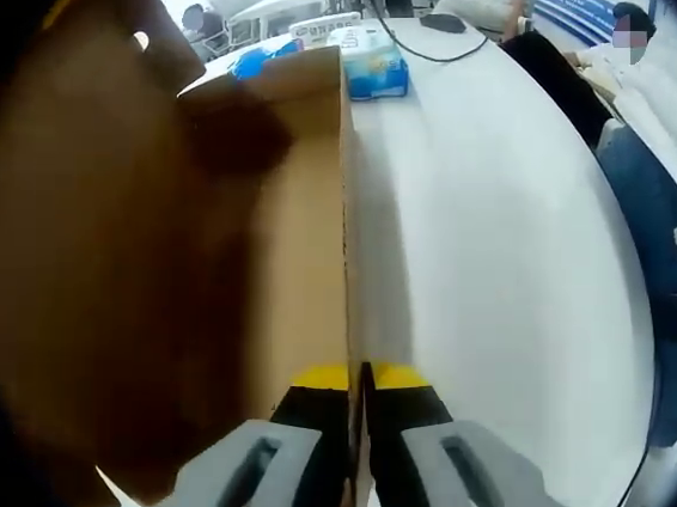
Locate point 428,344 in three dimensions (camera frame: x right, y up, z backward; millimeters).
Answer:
(53, -55, -136)

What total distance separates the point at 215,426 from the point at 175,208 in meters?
0.164

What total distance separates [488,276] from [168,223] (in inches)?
9.09

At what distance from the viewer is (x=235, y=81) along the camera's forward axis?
0.163 metres

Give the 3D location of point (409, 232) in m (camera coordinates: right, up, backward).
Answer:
(0.049, 0.014, -0.167)

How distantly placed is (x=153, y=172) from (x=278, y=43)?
479 millimetres

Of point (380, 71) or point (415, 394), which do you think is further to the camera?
point (380, 71)

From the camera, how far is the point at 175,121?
162 mm

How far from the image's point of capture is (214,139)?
8.06 inches

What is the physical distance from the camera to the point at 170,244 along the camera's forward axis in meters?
0.158

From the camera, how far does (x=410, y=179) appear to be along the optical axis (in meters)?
0.184

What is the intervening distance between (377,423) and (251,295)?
121 millimetres

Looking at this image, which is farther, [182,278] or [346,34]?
[346,34]

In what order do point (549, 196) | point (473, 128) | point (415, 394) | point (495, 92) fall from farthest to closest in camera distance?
point (495, 92), point (473, 128), point (549, 196), point (415, 394)

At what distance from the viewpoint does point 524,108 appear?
202 mm

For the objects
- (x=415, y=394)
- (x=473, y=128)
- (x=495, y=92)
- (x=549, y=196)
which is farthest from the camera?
(x=495, y=92)

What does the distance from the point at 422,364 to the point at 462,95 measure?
0.280 m

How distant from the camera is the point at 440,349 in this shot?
13.3cm

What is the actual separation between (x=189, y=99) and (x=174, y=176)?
74 millimetres

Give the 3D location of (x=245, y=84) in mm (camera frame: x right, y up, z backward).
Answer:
(-81, 142, -168)

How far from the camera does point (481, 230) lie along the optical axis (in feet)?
0.516

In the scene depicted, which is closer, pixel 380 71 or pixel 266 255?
pixel 266 255

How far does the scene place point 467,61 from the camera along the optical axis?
25.8 cm
